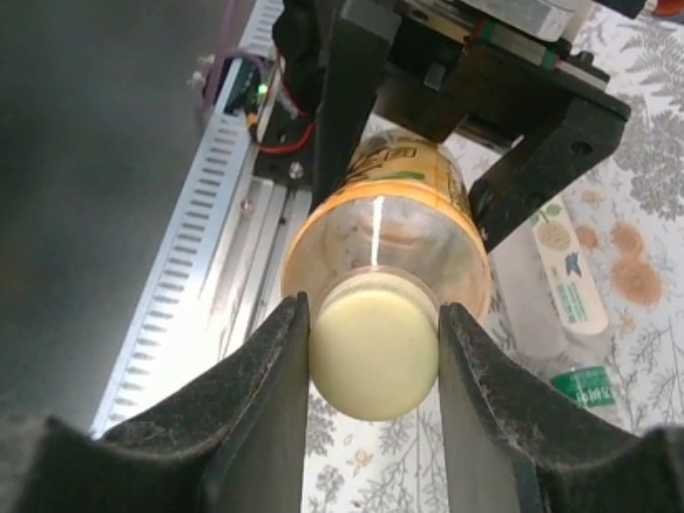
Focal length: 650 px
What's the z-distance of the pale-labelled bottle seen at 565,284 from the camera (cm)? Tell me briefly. In this image, the depth of the pale-labelled bottle seen at 565,284 is roughly 46.2 cm.
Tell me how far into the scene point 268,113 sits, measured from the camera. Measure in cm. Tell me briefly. Point 268,113 lies at roughly 58.1 cm from the camera.
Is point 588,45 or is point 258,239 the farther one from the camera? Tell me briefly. Of point 588,45 and point 258,239, the more distant from the viewpoint is point 588,45.
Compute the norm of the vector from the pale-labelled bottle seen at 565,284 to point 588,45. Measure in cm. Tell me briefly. Measured in 3D, the distance from the pale-labelled bottle seen at 565,284 to point 588,45 is 35.6 cm.
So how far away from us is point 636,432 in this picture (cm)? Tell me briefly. Relative to the camera, point 636,432 sits at a depth of 47.9 cm.
